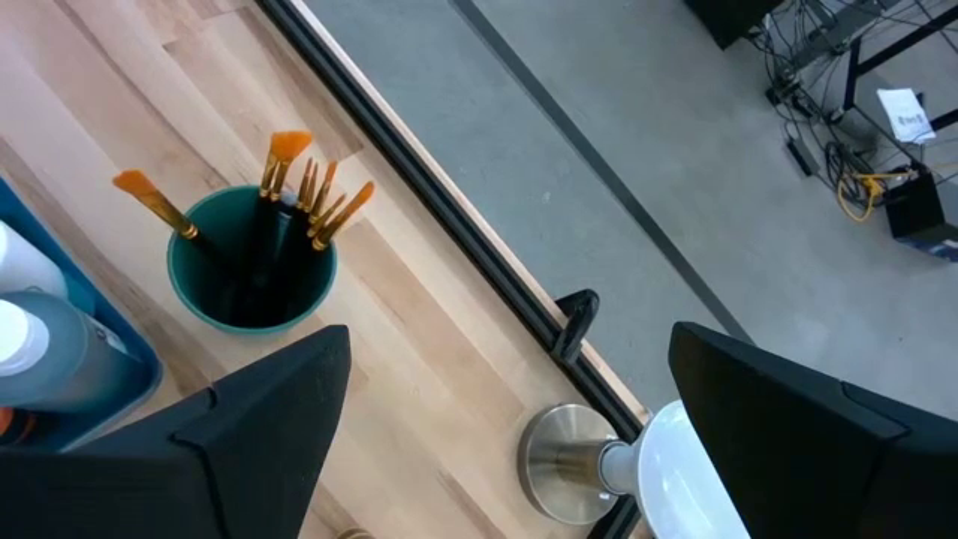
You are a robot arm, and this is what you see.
If only the right half of the picture were kept, would the green cup be cropped out?
Yes
Which way should the green cup slide to reach the farther side edge of the photo, left or right?
Right
